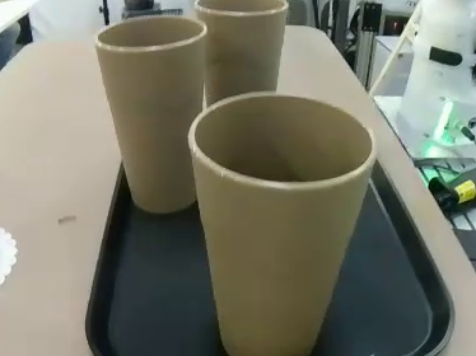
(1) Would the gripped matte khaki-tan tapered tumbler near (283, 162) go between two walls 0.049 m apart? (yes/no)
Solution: No.
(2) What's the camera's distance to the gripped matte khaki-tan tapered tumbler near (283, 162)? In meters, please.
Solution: 0.258
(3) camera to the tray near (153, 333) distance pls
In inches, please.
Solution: 12.3
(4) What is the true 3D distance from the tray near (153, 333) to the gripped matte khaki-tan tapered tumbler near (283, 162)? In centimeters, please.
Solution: 15.0
